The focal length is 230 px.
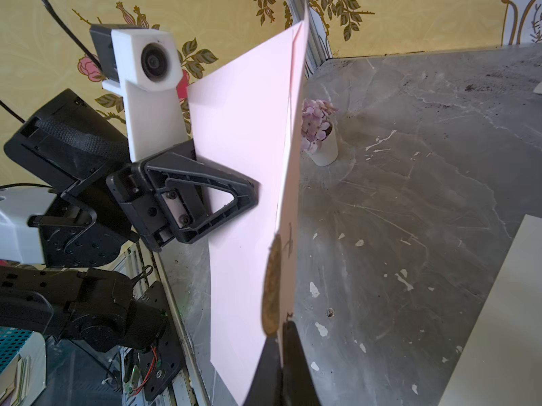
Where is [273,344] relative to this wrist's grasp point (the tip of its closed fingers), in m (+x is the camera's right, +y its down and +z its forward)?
(-0.003, -0.006, -0.018)

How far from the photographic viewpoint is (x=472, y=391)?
0.632 feet

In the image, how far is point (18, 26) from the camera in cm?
41.0

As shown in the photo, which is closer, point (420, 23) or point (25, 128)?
point (25, 128)

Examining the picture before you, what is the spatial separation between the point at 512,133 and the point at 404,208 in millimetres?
173

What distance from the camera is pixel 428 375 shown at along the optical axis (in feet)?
0.698

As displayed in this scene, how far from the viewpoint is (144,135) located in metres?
0.174

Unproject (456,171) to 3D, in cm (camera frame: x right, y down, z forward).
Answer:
(26.0, -4.1, 31.1)

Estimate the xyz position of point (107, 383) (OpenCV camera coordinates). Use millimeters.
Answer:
(-282, 292, 401)

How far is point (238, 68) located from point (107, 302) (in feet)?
1.139

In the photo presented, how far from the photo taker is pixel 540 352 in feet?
0.609

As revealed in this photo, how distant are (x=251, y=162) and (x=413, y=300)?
24.1cm

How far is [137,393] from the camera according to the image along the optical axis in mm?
348

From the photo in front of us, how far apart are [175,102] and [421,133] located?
384 millimetres

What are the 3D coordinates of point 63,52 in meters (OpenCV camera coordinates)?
(-0.394, -0.268, 0.449)

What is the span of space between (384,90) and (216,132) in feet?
1.571

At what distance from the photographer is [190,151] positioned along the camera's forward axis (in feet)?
0.550

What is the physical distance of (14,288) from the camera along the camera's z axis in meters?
0.273

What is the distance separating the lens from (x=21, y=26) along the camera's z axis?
41.2 centimetres

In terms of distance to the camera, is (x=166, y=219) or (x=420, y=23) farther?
(x=420, y=23)

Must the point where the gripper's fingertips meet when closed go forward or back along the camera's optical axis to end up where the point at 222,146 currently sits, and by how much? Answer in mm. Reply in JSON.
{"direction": "forward", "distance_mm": 57}

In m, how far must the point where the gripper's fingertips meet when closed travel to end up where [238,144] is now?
0.100

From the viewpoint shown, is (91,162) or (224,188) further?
(91,162)

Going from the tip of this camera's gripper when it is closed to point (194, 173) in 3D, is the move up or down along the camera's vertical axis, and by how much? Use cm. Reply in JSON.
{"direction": "up", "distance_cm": 6.9}

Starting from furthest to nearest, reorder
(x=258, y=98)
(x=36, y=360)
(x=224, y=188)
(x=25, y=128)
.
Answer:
(x=36, y=360) → (x=25, y=128) → (x=224, y=188) → (x=258, y=98)

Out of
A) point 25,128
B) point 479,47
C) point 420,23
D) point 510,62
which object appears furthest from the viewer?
point 420,23

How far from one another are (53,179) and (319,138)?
1.090 feet
